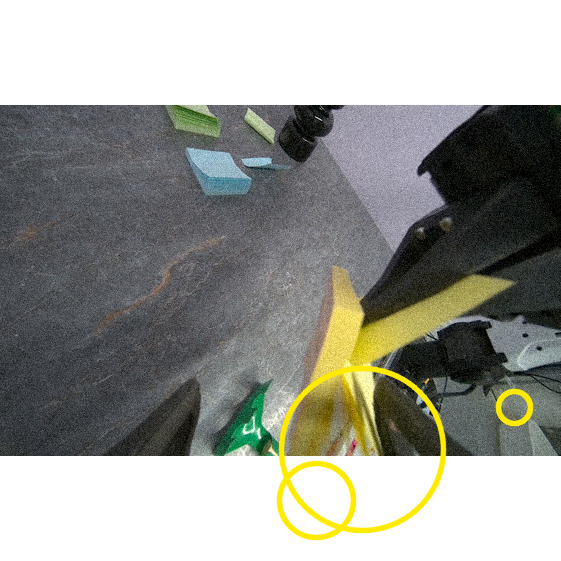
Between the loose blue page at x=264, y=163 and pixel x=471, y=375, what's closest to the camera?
Pixel x=471, y=375
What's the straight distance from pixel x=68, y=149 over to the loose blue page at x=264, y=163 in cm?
28.3 cm
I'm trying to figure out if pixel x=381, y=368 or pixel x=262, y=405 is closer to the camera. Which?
Pixel x=262, y=405
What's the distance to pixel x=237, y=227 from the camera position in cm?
30.7 cm
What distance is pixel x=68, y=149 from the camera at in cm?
22.1 cm
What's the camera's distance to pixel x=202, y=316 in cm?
22.7 cm
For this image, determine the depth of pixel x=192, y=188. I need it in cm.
29.2 cm
